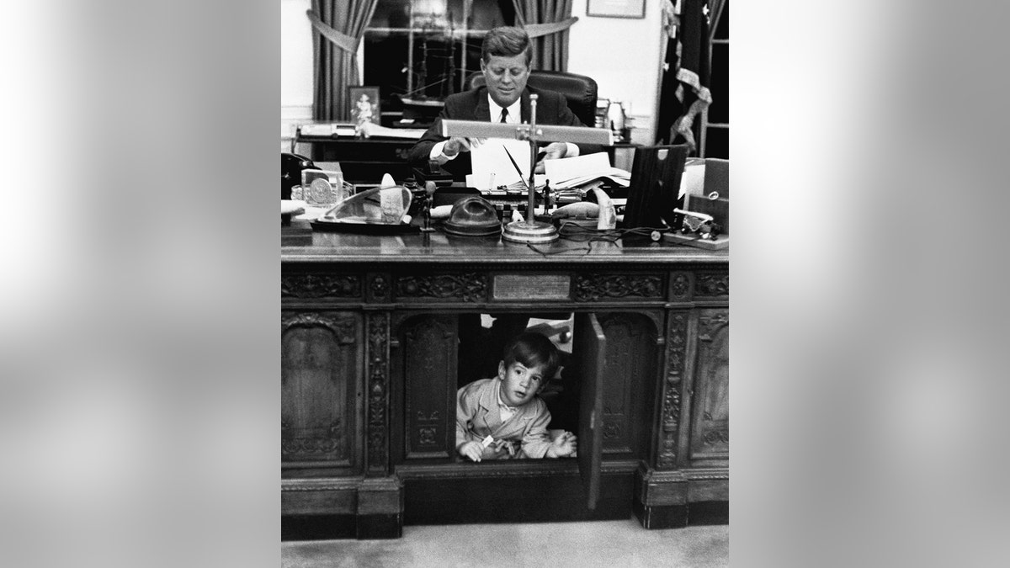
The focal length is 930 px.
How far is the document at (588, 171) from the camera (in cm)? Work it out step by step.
Opposite edges: (535, 176), (630, 172)
Real span ~ 33.5 cm
Apparent span = sqrt((630 - 535)**2 + (176 - 172)**2) = 95 px
Depth = focal length * real span / apparent span = 930 * 33.5 / 95 = 327.9 cm
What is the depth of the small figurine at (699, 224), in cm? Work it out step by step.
Opposite edges: (674, 209), (717, 238)
Real span ~ 16.0 cm
Apparent span = sqrt((717 - 674)**2 + (238 - 209)**2) = 52 px
Depth = focal length * real span / apparent span = 930 * 16.0 / 52 = 286.2 cm
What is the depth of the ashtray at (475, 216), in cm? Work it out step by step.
Opposite edges: (441, 224), (501, 224)
Real span ~ 18.0 cm
Apparent span = 501 - 441 = 60 px
Depth = focal length * real span / apparent span = 930 * 18.0 / 60 = 279.0 cm
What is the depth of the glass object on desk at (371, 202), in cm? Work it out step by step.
Opposite edges: (324, 213), (407, 215)
Real span ~ 25.2 cm
Apparent span = sqrt((407 - 324)**2 + (215 - 213)**2) = 83 px
Depth = focal length * real span / apparent span = 930 * 25.2 / 83 = 282.4 cm
